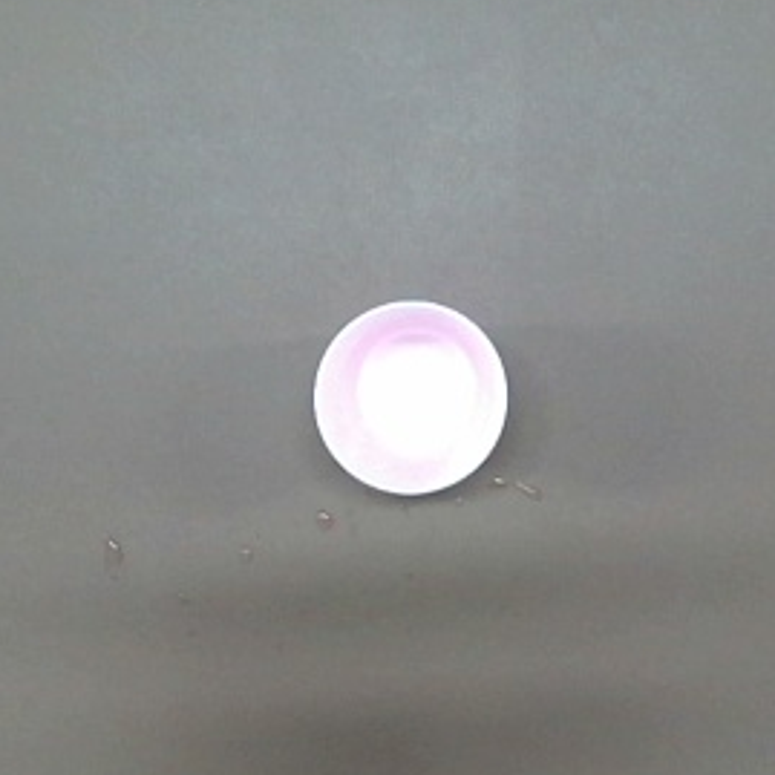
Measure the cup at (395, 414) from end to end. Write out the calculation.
Real span ≈ 8.5 cm
Edges: (342, 468), (480, 330)
Span in pixels = √((480 - 342)² + (468 - 330)²) = 195 px
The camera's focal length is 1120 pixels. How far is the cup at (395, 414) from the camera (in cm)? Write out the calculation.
Depth = focal length × real span / span in pixels = 1120 × 8.5 / 195 = 48.8 cm
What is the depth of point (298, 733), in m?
0.554
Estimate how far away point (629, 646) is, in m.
0.545
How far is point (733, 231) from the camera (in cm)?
51.0
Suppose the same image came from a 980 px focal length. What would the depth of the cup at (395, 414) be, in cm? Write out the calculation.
Depth = focal length × real span / span in pixels = 980 × 8.5 / 195 = 42.7 cm
